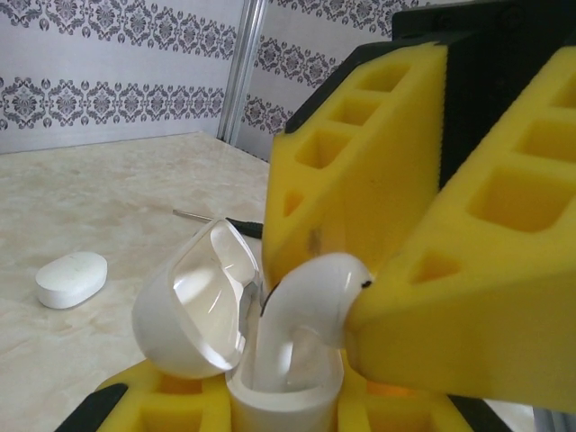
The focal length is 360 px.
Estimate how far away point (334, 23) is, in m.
0.71
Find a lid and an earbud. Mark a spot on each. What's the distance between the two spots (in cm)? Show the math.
Lid: at (196, 296), depth ≈ 6.5 cm
Earbud: at (315, 296), depth ≈ 5.4 cm
Offset in the image plane ≈ 2.1 cm
Depth offset = 6.5 − 5.4 = 1.1 cm
Distance = √(offset in the image plane² + depth offset²) = √(2.1² + 1.1²) = 2.4 cm
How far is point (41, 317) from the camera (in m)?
0.28
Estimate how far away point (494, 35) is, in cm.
8.8
